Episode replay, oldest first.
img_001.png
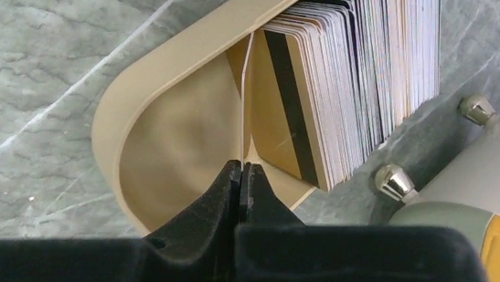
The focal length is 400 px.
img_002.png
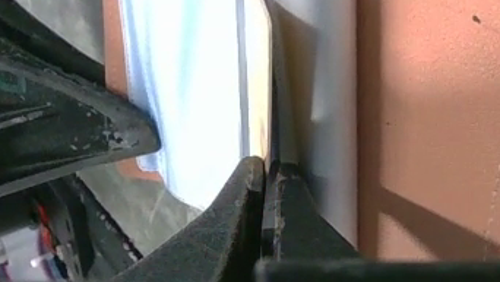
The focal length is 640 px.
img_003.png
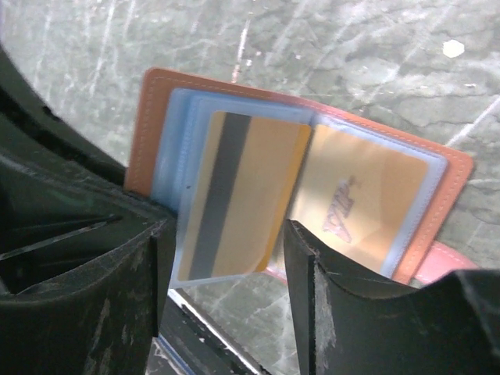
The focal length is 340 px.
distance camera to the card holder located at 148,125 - 13.6cm
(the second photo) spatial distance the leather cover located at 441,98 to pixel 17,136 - 16.3cm
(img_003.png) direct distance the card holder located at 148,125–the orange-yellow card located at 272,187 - 7.4cm
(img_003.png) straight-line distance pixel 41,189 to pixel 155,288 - 6.1cm
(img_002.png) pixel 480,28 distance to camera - 10.8cm
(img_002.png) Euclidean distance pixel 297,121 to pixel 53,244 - 35.8cm
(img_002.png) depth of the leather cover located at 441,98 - 12.0cm
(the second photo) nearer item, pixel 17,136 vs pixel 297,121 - pixel 297,121
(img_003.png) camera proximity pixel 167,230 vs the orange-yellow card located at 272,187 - pixel 167,230
